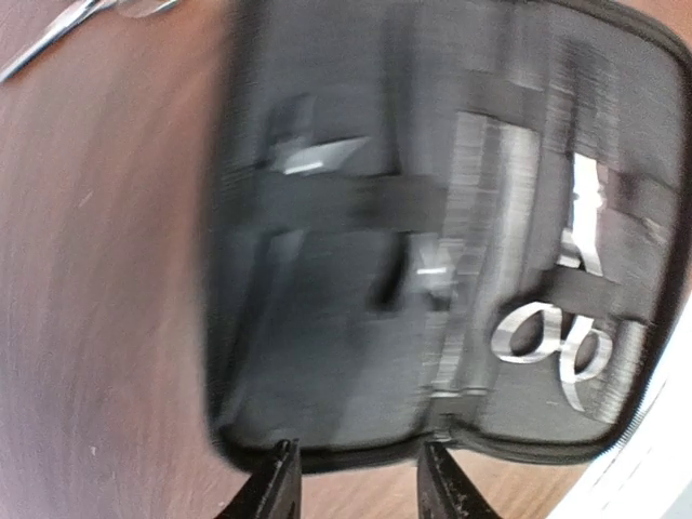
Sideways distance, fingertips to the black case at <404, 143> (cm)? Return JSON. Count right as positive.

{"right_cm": 1.7}

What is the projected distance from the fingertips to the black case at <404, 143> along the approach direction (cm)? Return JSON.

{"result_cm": 7.8}

